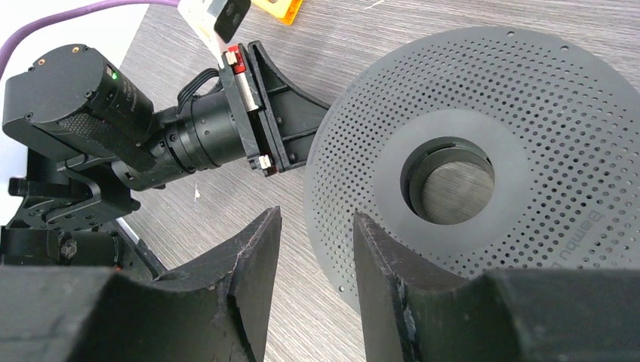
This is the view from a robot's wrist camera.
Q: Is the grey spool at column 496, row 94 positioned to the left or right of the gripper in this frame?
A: Right.
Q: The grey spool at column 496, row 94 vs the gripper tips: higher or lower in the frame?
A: Higher.
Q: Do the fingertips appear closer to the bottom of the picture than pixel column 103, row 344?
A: No.
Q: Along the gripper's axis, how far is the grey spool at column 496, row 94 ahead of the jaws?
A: About 0.081 m.
